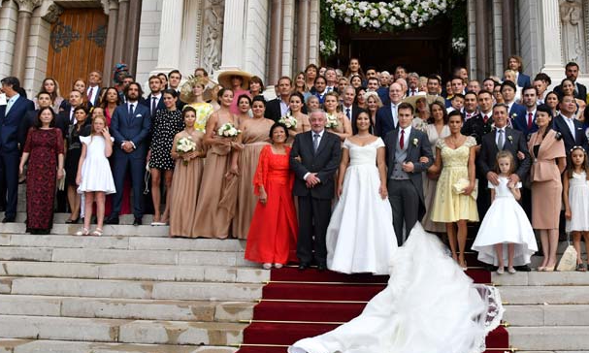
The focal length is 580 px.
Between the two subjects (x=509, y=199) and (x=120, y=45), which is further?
(x=120, y=45)

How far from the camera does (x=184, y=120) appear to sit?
313 inches

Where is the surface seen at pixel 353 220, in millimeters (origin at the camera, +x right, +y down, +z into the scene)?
(641, 476, 6269)

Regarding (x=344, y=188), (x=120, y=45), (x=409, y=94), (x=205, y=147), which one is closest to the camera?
(x=344, y=188)

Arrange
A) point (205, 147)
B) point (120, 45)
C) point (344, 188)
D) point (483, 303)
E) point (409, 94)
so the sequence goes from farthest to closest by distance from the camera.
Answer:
1. point (120, 45)
2. point (409, 94)
3. point (205, 147)
4. point (344, 188)
5. point (483, 303)

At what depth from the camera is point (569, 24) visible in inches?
521

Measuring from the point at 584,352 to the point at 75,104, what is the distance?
7.32 meters

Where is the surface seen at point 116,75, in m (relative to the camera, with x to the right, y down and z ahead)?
(-2.92, -1.67, 9.75)

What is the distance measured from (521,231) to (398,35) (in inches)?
483

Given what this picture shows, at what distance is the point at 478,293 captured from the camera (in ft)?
18.2

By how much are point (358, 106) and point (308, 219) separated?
2.43 metres

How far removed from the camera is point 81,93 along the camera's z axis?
8958 mm

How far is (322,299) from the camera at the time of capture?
5.93 m

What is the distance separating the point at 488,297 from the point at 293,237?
2.36 m

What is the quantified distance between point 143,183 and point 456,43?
32.8ft

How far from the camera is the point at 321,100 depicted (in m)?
8.78

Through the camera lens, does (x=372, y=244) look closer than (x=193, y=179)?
Yes

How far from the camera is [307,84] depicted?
967 centimetres

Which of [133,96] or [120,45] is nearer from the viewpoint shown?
[133,96]

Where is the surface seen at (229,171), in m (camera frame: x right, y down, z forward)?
(-0.84, -0.07, 7.58)

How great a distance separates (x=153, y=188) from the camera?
8094 millimetres

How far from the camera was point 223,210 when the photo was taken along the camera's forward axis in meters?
7.58

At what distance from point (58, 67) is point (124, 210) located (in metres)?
10.9
